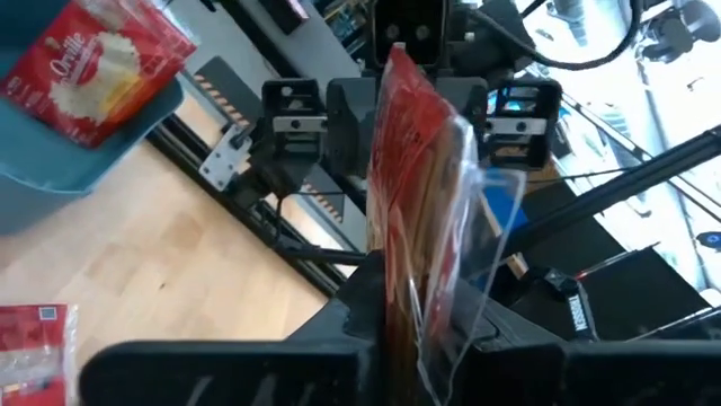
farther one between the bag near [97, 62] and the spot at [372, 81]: the bag near [97, 62]
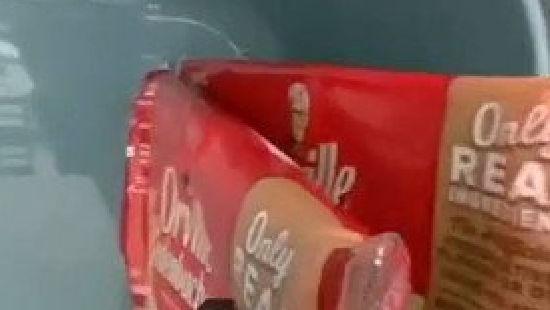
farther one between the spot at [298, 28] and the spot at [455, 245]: the spot at [298, 28]
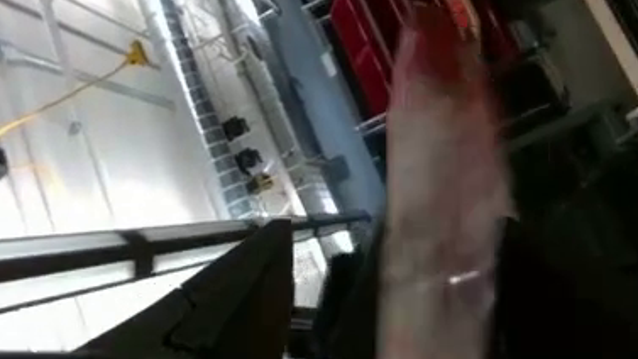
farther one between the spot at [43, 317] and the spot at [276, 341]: the spot at [43, 317]
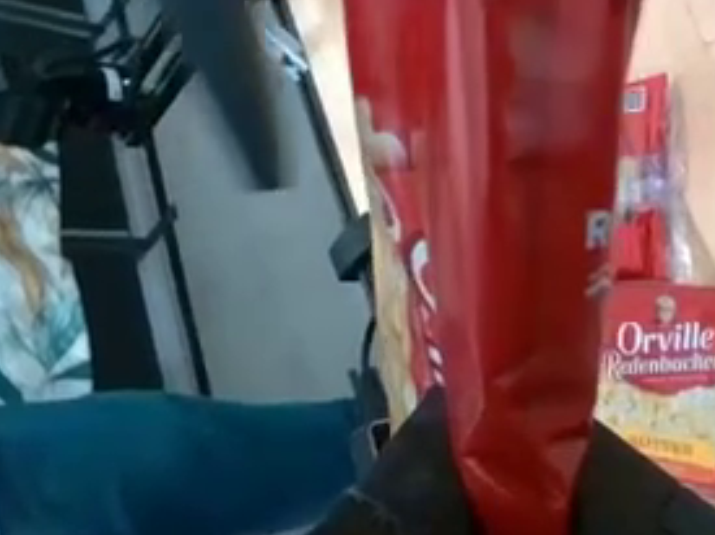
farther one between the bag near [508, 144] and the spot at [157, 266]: the spot at [157, 266]
